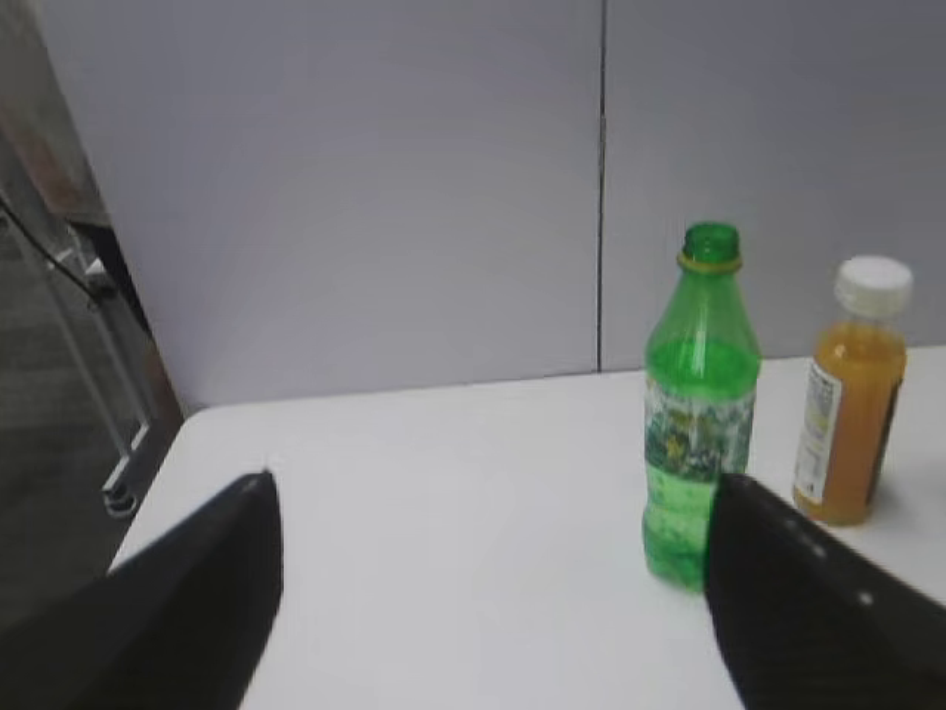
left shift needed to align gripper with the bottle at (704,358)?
No.

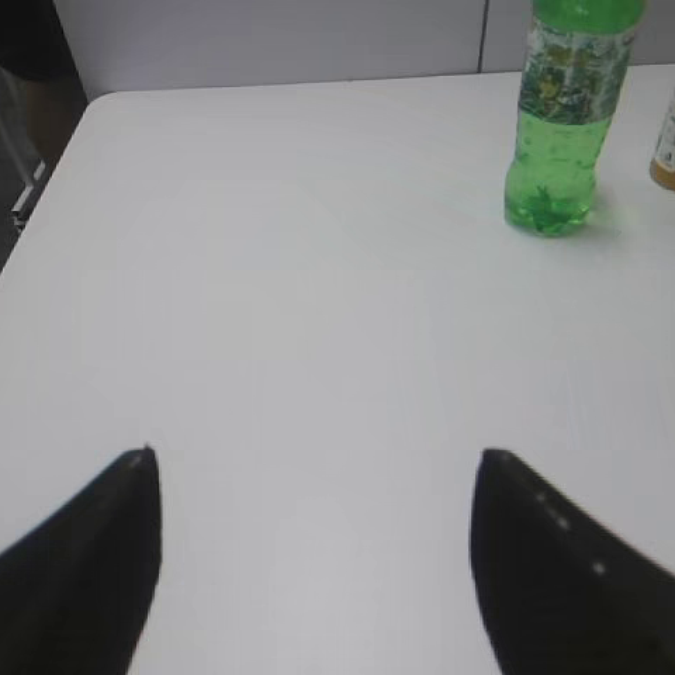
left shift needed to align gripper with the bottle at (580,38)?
No.

